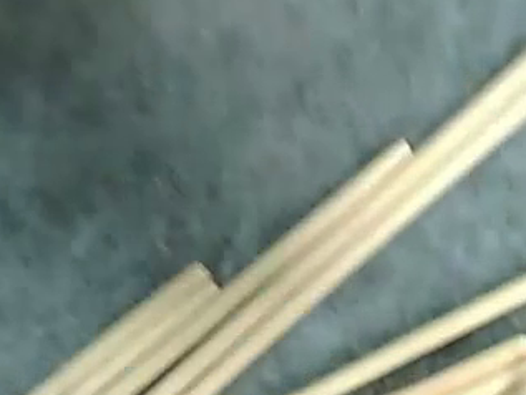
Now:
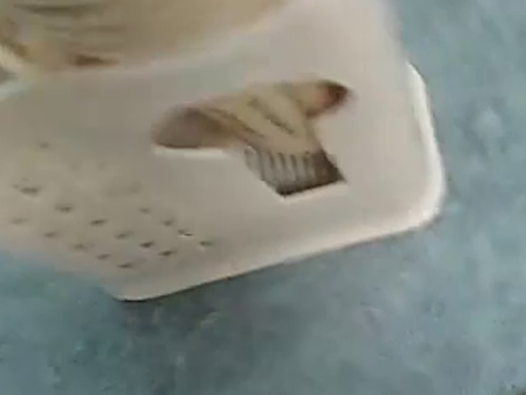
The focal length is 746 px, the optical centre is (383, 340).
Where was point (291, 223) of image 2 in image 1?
out of view
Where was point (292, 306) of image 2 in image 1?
out of view
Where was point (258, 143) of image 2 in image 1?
out of view
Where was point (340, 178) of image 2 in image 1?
out of view
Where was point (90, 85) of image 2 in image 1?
out of view
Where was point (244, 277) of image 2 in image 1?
out of view
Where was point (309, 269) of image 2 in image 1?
out of view
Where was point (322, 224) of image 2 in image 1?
out of view
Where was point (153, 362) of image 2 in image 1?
out of view
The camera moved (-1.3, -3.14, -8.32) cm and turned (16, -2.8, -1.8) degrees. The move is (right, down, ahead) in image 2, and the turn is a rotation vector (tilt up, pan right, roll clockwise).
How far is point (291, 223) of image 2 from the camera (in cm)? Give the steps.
In image 1: out of view, so can't triangulate
Depth: about 26.2 cm
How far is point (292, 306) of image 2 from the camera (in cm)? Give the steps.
In image 1: out of view, so can't triangulate
Depth: about 29.2 cm
